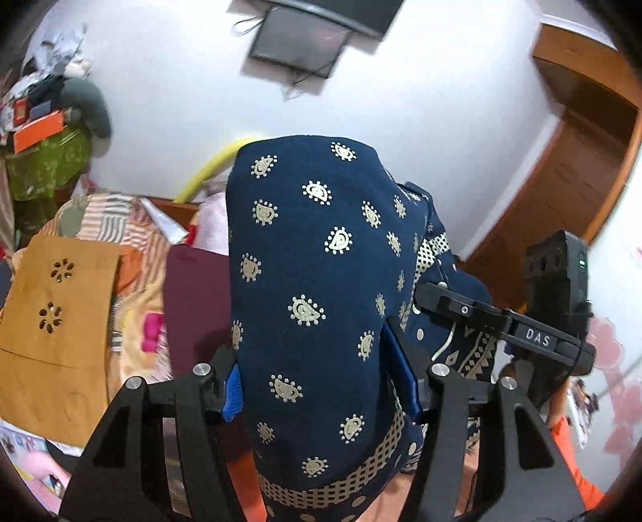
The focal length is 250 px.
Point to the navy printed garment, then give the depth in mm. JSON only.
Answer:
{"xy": [321, 281], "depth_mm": 95}

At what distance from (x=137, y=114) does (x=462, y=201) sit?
7.584ft

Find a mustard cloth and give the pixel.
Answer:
(56, 305)

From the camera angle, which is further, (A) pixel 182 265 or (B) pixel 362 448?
(A) pixel 182 265

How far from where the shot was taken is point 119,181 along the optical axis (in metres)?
1.049

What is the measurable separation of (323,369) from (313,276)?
0.037m

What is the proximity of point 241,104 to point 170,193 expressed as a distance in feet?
2.188

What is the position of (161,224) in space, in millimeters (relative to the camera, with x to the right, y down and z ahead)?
(-520, -112, 672)

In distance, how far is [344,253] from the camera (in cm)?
10.0

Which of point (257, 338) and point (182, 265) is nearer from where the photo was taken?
point (257, 338)

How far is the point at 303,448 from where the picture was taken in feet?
0.272

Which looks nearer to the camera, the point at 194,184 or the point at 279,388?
the point at 279,388

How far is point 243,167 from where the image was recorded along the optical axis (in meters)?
0.105

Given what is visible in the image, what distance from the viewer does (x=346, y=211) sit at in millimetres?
104

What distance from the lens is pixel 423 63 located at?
94.8 centimetres

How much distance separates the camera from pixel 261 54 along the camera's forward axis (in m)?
0.779

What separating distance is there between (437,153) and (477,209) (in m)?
0.796

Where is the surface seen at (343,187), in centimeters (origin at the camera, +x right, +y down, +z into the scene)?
(0.9, -3.1, 10.6)

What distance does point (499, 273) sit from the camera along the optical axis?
1783 millimetres
